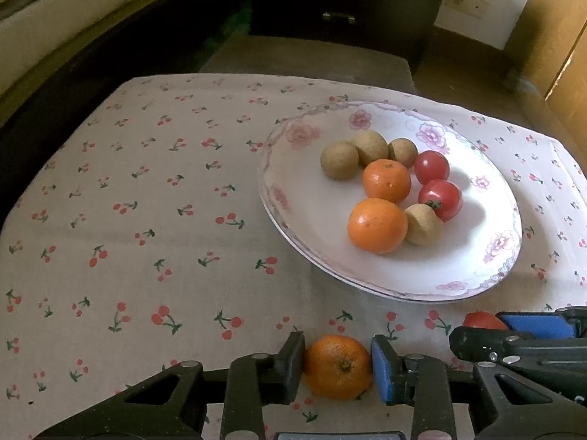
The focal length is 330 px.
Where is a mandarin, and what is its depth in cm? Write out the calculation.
Pixel: (337, 367)
Edges: (336, 400), (341, 335)
Apparent size = sqrt((341 - 336)^2 + (400 - 335)^2) = 65 px
Real size: about 2.9 cm
Distance = focal length * real size / apparent size = 330 * 2.9 / 65 = 14.7 cm
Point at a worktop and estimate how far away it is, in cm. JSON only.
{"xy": [122, 216], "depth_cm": 18.6}
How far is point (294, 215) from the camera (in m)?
0.193
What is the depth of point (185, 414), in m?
0.069
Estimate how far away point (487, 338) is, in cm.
14.9
